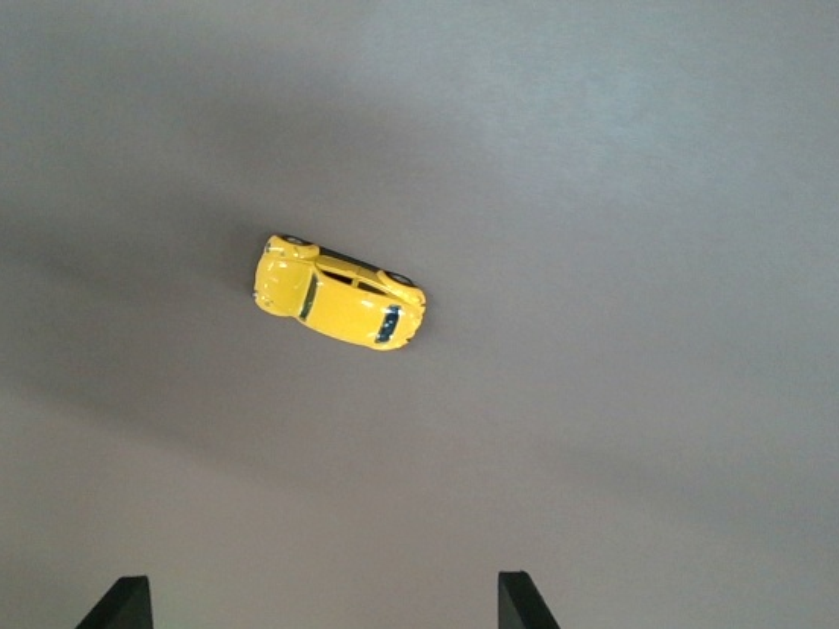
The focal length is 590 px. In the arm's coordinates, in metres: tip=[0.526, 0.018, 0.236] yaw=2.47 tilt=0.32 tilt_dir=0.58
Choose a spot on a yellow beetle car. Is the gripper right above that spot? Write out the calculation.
Yellow beetle car: at (356, 303)
Going straight down, the gripper lands at: (379, 330)
Error right in the picture ≈ -0.013 m
Error up in the picture ≈ 0.018 m
Picture right, in the arm's axes = (cos(yaw), sin(yaw)) = (cos(2.47), sin(2.47)) = (-0.783, 0.622)
Picture up, in the arm's axes = (-sin(yaw), cos(yaw)) = (-0.622, -0.783)
Move = error right × picture right + error up × picture up = -0.013 × (-0.783, 0.622) + 0.018 × (-0.622, -0.783) = (-0.001, -0.022) m
New position = tip + move = (0.526, 0.018) + (-0.001, -0.022) = (0.525, -0.004) m
Distance to move = √((-0.001)² + (-0.022)²) = 0.022 m
Lined up (within 0.02 m)? 0.022 ≥ 0.02, so no
